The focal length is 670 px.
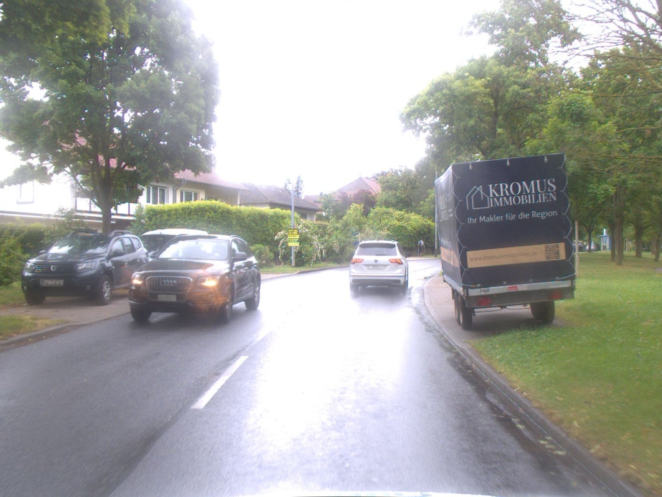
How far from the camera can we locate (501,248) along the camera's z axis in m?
10.9

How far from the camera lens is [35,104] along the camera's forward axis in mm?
21798

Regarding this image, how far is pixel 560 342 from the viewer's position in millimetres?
9270

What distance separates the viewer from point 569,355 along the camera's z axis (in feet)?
27.1

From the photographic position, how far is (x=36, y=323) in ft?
36.7

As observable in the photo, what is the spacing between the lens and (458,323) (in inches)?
520

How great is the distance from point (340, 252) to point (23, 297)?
2659 centimetres

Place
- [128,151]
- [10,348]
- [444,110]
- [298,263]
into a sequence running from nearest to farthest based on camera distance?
[10,348]
[128,151]
[444,110]
[298,263]

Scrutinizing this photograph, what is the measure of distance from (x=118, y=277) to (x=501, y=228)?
31.4 feet

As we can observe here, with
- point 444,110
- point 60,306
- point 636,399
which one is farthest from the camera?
point 444,110

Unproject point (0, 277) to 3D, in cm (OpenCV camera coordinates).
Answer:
(-905, 75, 1848)

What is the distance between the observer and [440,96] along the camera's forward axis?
92.5 feet

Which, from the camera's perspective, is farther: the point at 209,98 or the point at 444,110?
the point at 444,110

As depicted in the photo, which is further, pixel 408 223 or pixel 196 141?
pixel 408 223

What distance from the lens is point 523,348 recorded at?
899 cm

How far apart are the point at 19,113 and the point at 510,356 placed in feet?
58.3

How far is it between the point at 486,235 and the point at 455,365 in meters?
2.83

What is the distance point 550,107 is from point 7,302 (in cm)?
1993

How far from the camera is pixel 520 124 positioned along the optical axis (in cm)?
3571

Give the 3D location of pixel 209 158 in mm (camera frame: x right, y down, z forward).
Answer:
(-4174, -2955, 22941)

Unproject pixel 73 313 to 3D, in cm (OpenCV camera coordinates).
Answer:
(-519, 125, 1361)

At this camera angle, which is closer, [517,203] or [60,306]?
[517,203]

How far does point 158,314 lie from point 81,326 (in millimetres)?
1417
